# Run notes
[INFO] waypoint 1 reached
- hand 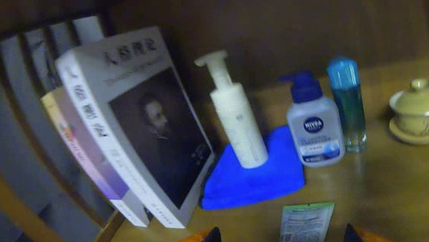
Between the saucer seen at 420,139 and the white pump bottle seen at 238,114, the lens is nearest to the saucer.
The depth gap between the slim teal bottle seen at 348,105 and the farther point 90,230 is 8.5 centimeters.
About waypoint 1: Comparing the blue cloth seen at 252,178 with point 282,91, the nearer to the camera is the blue cloth seen at 252,178.
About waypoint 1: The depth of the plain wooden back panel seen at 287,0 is 27.5 centimeters.
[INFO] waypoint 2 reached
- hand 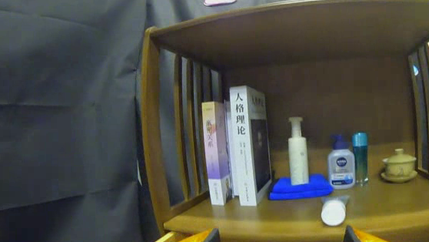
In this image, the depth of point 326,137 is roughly 57.5 centimeters.
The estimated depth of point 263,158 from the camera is 55.5 centimeters.
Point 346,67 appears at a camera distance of 56.1 centimeters.
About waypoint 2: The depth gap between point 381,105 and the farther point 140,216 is 44.2 centimeters.
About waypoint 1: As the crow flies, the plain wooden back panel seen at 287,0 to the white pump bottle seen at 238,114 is 17.7 centimeters.
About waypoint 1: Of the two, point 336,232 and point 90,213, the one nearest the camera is point 336,232.
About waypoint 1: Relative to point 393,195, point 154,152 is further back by 11.1 centimeters.
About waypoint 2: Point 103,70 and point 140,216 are 69.9 centimeters apart.
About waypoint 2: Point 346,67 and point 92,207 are 98.9 centimeters apart.
